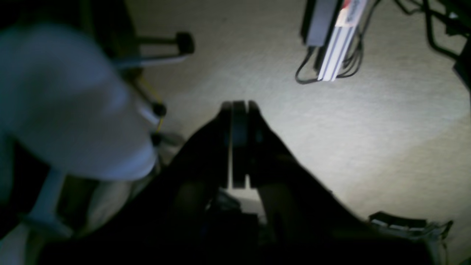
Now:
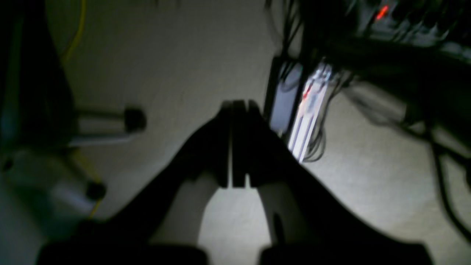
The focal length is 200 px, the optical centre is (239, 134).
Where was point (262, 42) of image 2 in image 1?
out of view
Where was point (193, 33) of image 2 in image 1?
out of view
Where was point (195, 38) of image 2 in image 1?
out of view
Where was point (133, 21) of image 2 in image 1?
out of view
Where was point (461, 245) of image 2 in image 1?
out of view
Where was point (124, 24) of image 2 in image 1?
out of view
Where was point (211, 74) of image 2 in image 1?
out of view
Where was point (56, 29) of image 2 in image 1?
out of view
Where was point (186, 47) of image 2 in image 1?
out of view
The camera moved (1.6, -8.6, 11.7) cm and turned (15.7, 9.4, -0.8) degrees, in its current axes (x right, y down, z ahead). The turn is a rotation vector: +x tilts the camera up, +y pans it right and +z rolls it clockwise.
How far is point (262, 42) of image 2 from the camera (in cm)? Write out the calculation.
In image 1: out of view, so can't triangulate
Depth by eye ~ 50.4 cm
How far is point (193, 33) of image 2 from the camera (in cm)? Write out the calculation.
In image 1: out of view, so can't triangulate
Depth by eye ~ 50.6 cm
